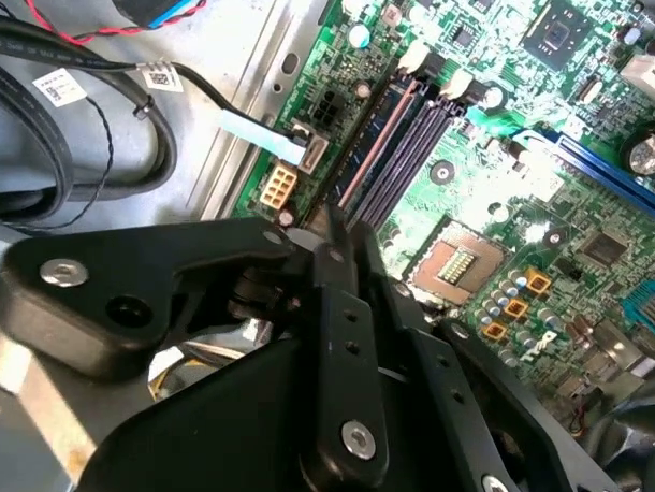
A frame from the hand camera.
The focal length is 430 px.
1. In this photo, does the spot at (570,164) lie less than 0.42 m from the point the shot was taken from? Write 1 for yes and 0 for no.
1
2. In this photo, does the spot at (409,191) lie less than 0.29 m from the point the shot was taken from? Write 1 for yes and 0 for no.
1
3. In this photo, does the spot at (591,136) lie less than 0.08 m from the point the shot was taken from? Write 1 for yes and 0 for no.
0
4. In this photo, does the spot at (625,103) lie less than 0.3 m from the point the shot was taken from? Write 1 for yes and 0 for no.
1
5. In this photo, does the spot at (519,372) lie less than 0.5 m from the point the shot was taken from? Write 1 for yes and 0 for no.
1
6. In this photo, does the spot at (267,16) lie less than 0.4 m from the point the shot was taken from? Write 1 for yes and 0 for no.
1
